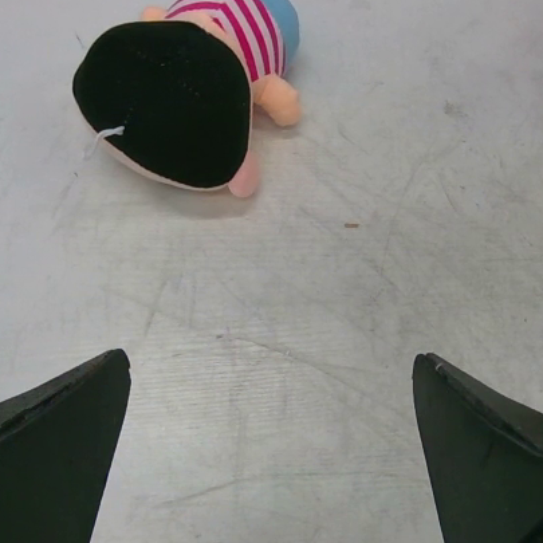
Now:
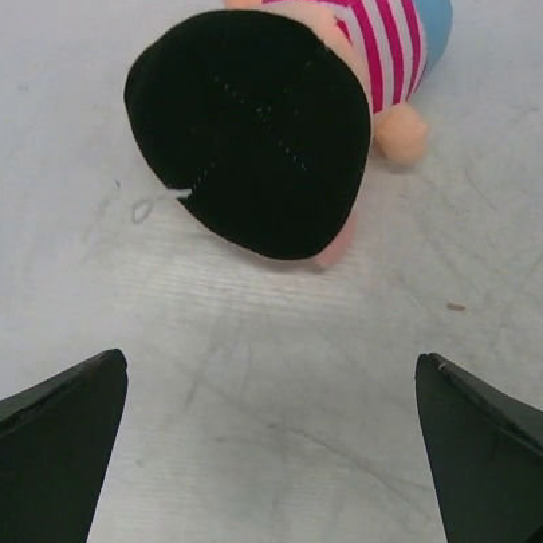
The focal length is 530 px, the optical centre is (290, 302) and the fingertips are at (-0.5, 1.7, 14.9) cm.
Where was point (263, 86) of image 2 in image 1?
[164, 50]
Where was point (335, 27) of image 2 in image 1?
[212, 22]
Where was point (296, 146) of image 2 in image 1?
[193, 84]
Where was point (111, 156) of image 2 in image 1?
[69, 155]
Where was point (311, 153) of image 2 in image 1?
[204, 86]
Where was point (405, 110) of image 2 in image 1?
[277, 79]
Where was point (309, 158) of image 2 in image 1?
[203, 92]
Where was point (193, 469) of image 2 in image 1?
[158, 383]
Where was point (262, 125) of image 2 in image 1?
[166, 73]
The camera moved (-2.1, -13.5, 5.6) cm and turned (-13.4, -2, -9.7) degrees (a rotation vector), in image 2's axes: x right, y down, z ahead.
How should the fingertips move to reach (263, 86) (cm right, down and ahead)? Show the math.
Match in image 1: (164, 50)
Lens distortion: small
Corrected for the turn = (164, 50) rotated by (13.4, 2, 9.7) degrees = (227, -142)
Disparity in y = -142 - 86 = -228 px
Pixels from centre = -142 - 302 = -444 px
Depth = (focal length * move down - pixels from centre * move ahead) / disparity = (530 * (-13.5) - (-444) * 5.6) / (-228) = (-7155 - (-2486.4)) / (-228) = -4668.6 / (-228) = 20.5 cm
Right of the camera = (x - centre x) * depth / focal length = (263 - 290) * 20.5 / 530 = -1.0 cm
Down from the camera = (y - centre y) * depth / focal length = (86 - 302) * 20.5 / 530 = -8.4 cm
From the fingertips = (right, down, depth) - fingertips = (-1.0, -8.4, 20.5) - (-0.5, 1.7, 14.9) = (-0.5, -10.1, 5.6) cm
Would closing now pinch that exact spot? no
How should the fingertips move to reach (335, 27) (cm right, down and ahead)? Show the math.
Match in image 1: (212, 22)
Lens distortion: small
Corrected for the turn = (212, 22) rotated by (13.4, 2, 9.7) degrees = (287, -171)
Disparity in y = -171 - 27 = -198 px
Pixels from centre = -171 - 302 = -473 px
Depth = (focal length * move down - pixels from centre * move ahead) / disparity = (530 * (-13.5) - (-473) * 5.6) / (-198) = (-7155 - (-2648.8)) / (-198) = -4506.2 / (-198) = 22.8 cm
Right of the camera: about 2.0 cm
Down from the camera: about -12.0 cm
From the fingertips = (right, down, depth) - fingertips = (2.0, -12.0, 22.8) - (-0.5, 1.7, 14.9) = (2.5, -13.7, 7.9) cm
Would closing now pinch that exact spot? no
